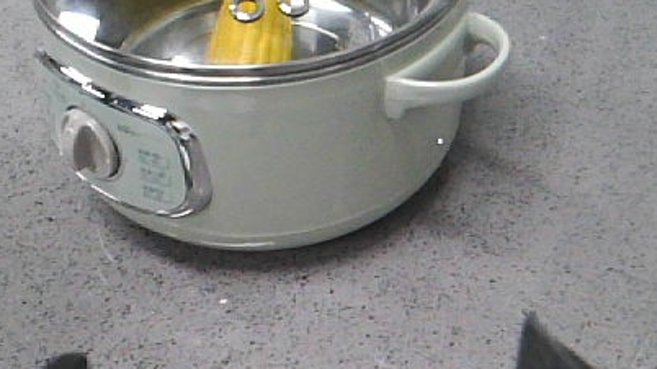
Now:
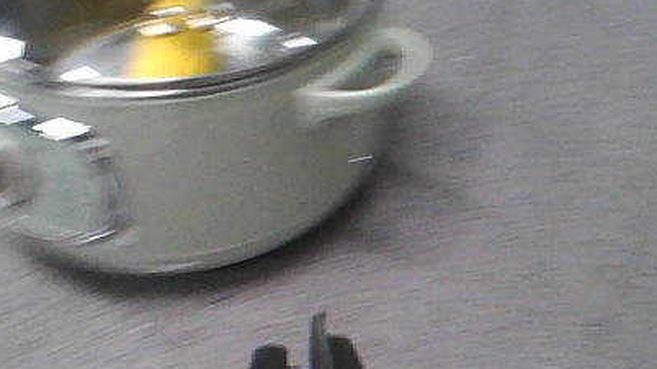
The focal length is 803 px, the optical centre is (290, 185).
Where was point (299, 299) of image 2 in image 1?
[379, 282]
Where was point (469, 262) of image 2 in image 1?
[551, 251]
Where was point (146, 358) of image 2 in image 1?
[227, 333]
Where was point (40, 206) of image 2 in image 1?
[122, 182]
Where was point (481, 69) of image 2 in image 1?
[563, 50]
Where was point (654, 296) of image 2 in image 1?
out of view
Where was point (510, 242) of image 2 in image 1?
[593, 232]
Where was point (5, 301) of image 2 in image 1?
[90, 270]
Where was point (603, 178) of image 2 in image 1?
out of view
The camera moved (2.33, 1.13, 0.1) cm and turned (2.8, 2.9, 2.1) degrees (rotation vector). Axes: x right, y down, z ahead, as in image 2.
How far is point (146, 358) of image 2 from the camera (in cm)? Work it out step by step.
In image 1: (227, 333)
Lens distortion: small
Without the rotation = (227, 333) rotated by (-2.8, -2.9, -2.1) degrees = (191, 378)
Shift in x = 191 − 146 = 45 px
Pixels from centre = 191 − 290 = -99 px
Depth = (focal length × move right − pixels from centre × move ahead) / shift = (803 × 2.33 − (-99) × 0.1) / 45 = (1870.99 − (-9.9)) / 45 = 1880.89 / 45 = 41.8 cm
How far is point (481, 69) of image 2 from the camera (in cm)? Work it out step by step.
In image 1: (563, 50)
Lens distortion: small
Without the rotation = (563, 50) rotated by (-2.8, -2.9, -2.1) degrees = (512, 83)
Shift in x = 512 − 481 = 31 px
Pixels from centre = 512 − 290 = 222 px
Depth = (focal length × move right − pixels from centre × move ahead) / shift = (803 × 2.33 − 222 × 0.1) / 31 = (1870.99 − 22.2) / 31 = 1848.79 / 31 = 59.6 cm
